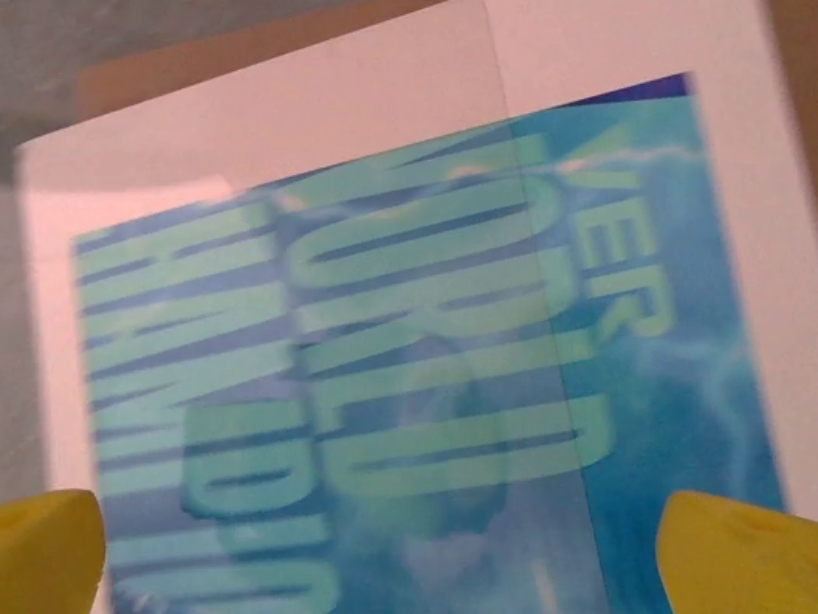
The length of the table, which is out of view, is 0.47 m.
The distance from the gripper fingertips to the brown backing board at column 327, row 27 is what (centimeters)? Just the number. 20.4
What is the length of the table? 0.47 m
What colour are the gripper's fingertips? Yellow
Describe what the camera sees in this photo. A blue printed picture with large pale green letters lies tilted in view, surrounded by a pale pinkish-white border. A see-through layer seems to cover much of it, and there is brown material behind it with a grey surface at the left. Two gripper fingertips show at the bottom corners.
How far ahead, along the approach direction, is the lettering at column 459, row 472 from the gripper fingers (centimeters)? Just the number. 9.5
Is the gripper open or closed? Open
